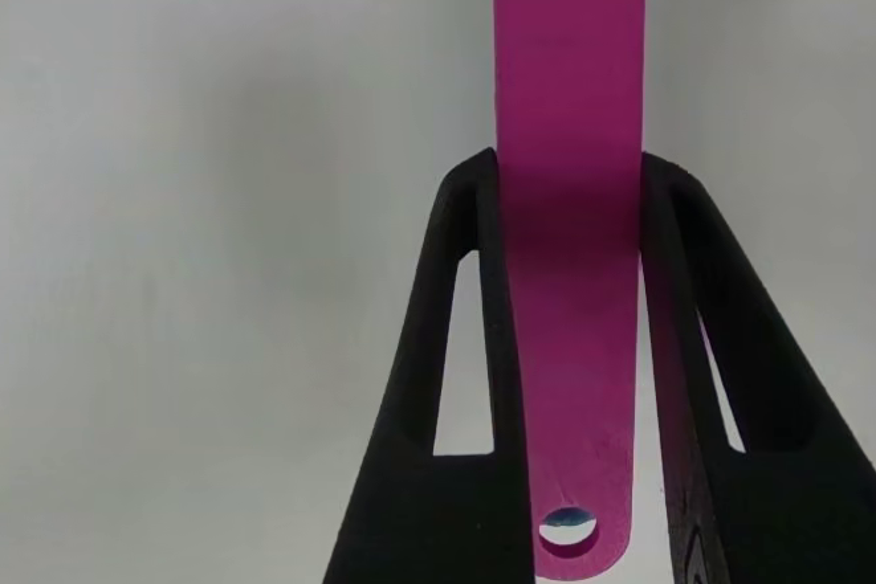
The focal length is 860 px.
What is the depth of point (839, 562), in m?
0.070
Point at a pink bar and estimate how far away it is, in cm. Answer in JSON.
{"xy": [570, 13], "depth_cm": 11.6}
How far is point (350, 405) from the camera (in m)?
0.184
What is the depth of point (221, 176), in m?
0.174
